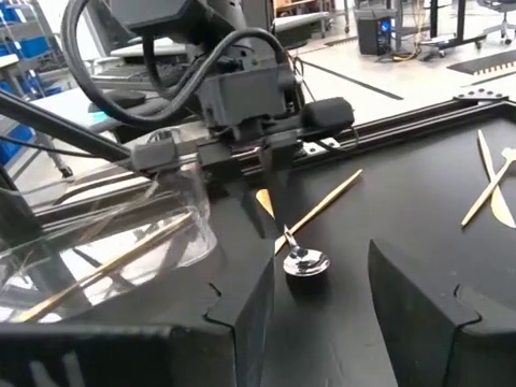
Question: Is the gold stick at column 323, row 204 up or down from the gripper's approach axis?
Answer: down

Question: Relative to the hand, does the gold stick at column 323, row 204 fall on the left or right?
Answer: right

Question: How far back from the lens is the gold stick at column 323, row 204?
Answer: 415 mm

